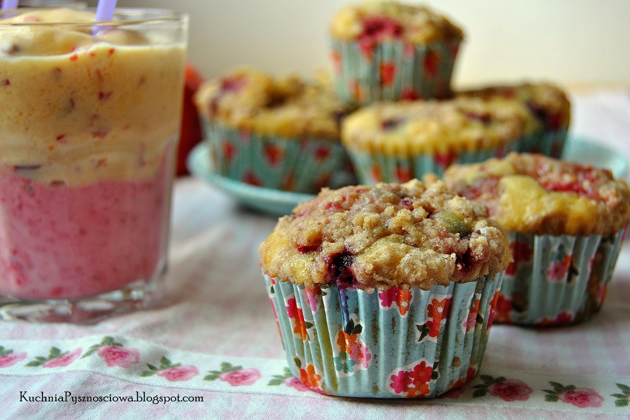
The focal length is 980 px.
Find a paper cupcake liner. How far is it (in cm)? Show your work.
Location: (384, 337)
Endpoints: (282, 337), (486, 335)
Size in pixels = sqrt((486 - 282)^2 + (337 - 335)^2) = 204 px
Actual size ≈ 5.9 cm
Distance = focal length * actual size / size in pixels = 980 * 5.9 / 204 = 28.3 cm
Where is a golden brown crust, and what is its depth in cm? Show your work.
Location: (386, 238)
Endpoints: (261, 245), (504, 236)
Size in pixels = sqrt((504 - 261)^2 + (245 - 236)^2) = 243 px
Actual size ≈ 7.1 cm
Distance = focal length * actual size / size in pixels = 980 * 7.1 / 243 = 28.6 cm
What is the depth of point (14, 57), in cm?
30.7
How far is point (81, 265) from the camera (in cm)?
34.3
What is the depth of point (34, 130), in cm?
31.7
